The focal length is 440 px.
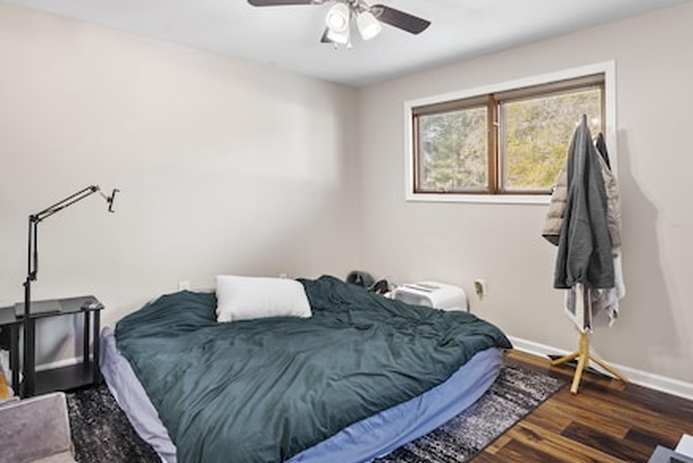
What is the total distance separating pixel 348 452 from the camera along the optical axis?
1990mm

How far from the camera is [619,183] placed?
9.42 feet

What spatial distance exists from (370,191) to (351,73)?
1246 mm

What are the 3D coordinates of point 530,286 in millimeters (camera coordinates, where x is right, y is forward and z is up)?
(1463, 3421, -424)

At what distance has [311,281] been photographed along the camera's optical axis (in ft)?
12.9

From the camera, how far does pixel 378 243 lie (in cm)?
470

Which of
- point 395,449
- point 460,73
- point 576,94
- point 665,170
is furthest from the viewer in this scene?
point 460,73

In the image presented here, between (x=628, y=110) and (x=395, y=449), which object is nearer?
(x=395, y=449)

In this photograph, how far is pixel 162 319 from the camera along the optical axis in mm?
3079

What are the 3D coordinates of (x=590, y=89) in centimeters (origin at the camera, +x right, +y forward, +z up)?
(180, 306, 104)

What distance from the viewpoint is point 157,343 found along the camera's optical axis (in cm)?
270

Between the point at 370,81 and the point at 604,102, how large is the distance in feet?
7.57

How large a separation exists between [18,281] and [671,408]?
4.07 meters

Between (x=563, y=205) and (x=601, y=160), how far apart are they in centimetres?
37

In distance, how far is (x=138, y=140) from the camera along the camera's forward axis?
10.8 ft

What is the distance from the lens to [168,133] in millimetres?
3441

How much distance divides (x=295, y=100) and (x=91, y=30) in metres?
1.75

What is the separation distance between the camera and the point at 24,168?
288cm

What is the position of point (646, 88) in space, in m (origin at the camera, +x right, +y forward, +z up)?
(1.97, 2.71, 0.94)

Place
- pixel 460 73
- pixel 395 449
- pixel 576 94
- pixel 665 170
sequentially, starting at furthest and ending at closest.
pixel 460 73
pixel 576 94
pixel 665 170
pixel 395 449

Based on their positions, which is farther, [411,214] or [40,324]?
[411,214]

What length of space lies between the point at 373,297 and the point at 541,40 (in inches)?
94.4
